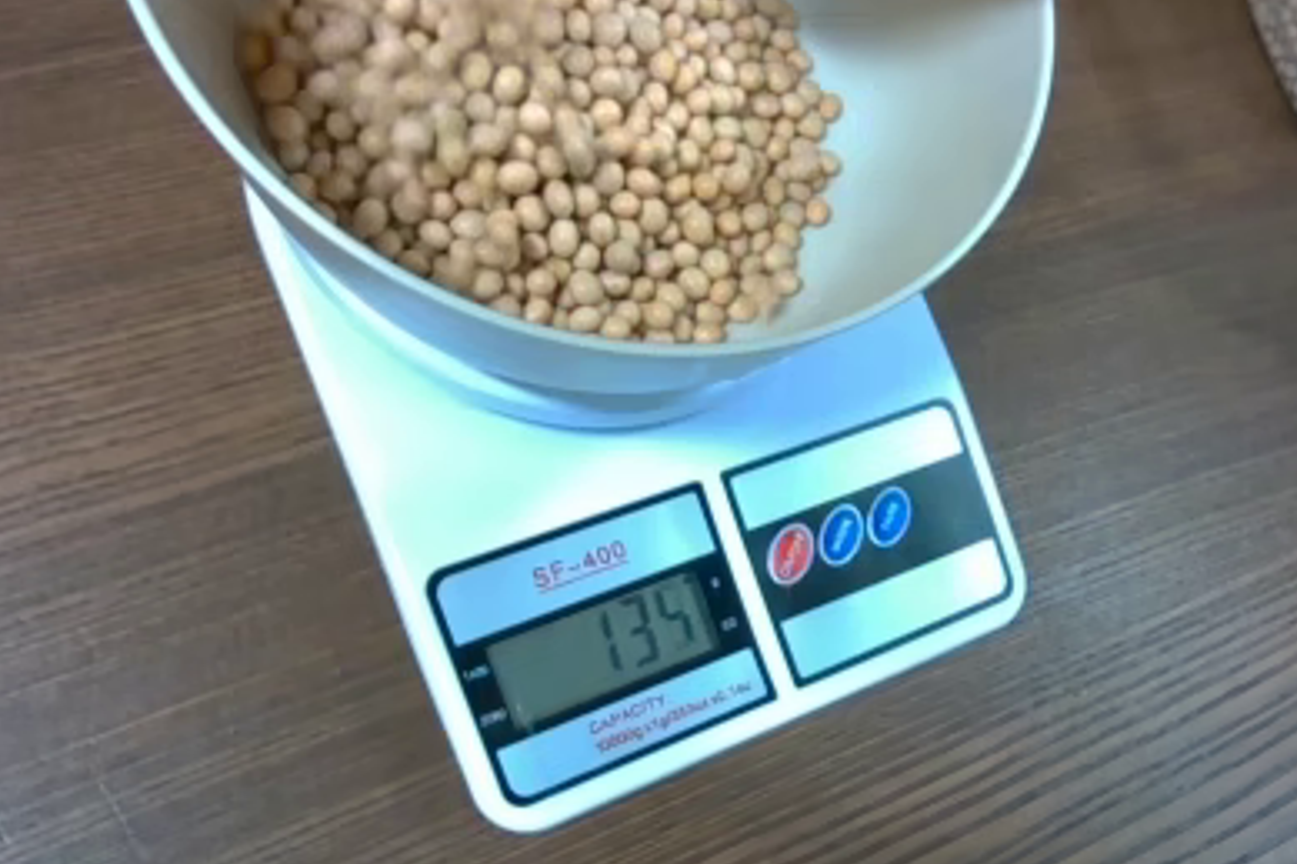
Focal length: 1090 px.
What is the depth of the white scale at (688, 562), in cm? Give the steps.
Physical span ≈ 15.0 cm
Edges: (370, 524), (928, 313)
Apparent span = √((928 - 370)² + (524 - 313)²) = 597 px
Depth = focal length × physical span / apparent span = 1090 × 15.0 / 597 = 27.4 cm
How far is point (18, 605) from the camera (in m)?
0.23
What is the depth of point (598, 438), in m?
0.25
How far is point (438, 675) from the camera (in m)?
0.24
